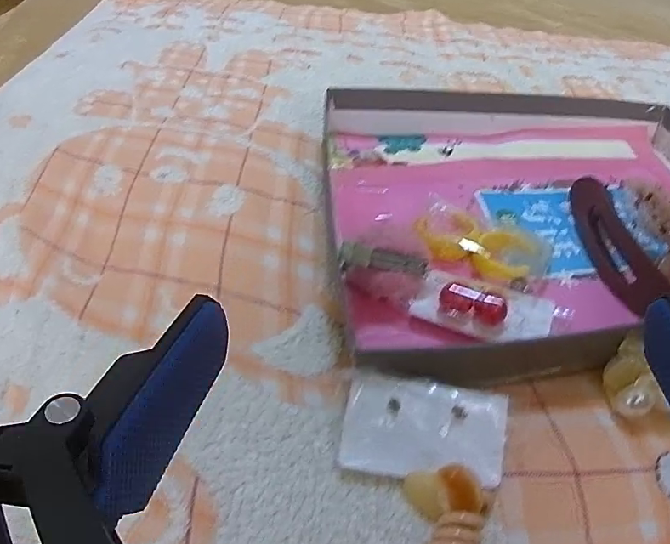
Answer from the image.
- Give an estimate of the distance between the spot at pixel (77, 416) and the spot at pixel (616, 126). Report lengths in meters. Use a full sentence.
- Taking depth into account, the spot at pixel (77, 416) and the spot at pixel (616, 126) are 0.443 m apart.
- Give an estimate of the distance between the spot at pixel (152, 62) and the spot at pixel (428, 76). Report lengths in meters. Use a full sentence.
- Taking depth into account, the spot at pixel (152, 62) and the spot at pixel (428, 76) are 0.272 m apart.
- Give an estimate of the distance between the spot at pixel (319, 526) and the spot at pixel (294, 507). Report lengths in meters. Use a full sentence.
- Taking depth into account, the spot at pixel (319, 526) and the spot at pixel (294, 507) are 0.012 m apart.
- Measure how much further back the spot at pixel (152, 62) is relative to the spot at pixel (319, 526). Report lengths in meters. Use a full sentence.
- From the camera, the spot at pixel (152, 62) is more distant than the spot at pixel (319, 526) by 0.276 m.
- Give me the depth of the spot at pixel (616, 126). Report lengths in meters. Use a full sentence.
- The spot at pixel (616, 126) appears at a camera distance of 0.386 m.
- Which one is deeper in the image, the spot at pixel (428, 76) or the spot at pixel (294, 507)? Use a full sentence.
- Between the spot at pixel (294, 507) and the spot at pixel (428, 76), the object deeper in the scene is the spot at pixel (428, 76).
